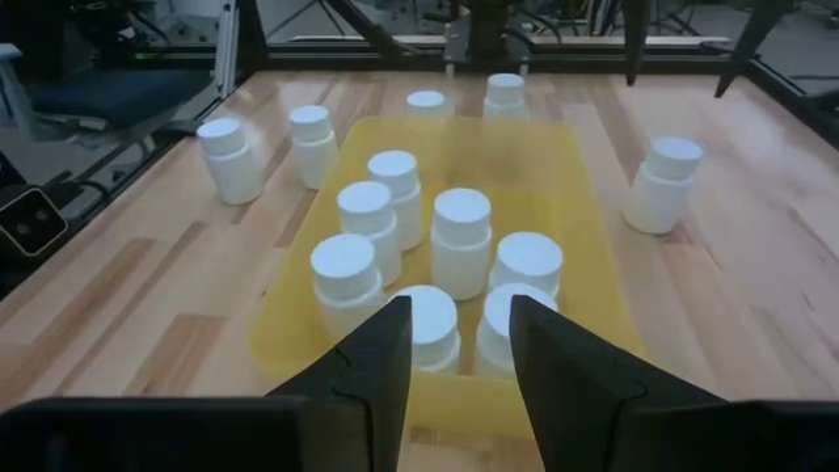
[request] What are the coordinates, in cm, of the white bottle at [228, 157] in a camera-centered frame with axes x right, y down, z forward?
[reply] (-16.7, -7.0, 36.8)
